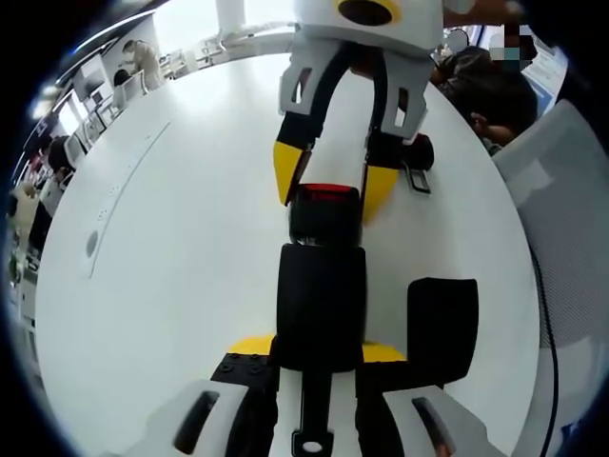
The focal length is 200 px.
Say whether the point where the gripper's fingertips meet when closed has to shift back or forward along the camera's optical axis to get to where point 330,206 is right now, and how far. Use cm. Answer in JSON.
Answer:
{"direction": "forward", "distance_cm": 2.1}

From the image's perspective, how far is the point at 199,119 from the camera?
232 millimetres

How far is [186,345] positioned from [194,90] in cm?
49.5

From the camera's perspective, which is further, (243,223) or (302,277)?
(243,223)

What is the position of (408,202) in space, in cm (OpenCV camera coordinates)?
(8.9, -3.8, 17.1)

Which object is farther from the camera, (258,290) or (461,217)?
(461,217)

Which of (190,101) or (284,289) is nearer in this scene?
(284,289)

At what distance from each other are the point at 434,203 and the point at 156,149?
37.1 centimetres

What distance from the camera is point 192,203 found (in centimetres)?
16.6

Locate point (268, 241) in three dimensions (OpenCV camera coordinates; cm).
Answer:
(-3.4, -0.1, 15.2)

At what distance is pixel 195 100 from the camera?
0.271 meters

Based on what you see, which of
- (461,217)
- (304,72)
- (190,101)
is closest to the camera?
(304,72)

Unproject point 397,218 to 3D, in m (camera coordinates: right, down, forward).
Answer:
(0.073, -0.021, 0.163)

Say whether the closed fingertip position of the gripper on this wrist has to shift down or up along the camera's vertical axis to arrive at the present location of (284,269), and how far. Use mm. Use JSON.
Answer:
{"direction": "up", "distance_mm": 43}

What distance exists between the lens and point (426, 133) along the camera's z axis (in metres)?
0.225

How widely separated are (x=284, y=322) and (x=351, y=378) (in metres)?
0.065

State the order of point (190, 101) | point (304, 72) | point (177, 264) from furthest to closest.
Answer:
point (190, 101) > point (177, 264) > point (304, 72)

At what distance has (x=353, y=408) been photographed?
10.2 cm

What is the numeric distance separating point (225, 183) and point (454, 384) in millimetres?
277

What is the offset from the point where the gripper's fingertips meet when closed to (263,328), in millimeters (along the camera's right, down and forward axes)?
(-38, 0, 10)

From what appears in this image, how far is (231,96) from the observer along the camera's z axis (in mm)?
262

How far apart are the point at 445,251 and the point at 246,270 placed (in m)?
0.168

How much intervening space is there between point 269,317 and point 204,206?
116mm

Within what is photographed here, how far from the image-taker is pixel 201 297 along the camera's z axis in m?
0.131

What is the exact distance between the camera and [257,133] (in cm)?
20.7

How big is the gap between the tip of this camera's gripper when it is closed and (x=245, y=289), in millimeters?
62

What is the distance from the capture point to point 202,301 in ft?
0.428
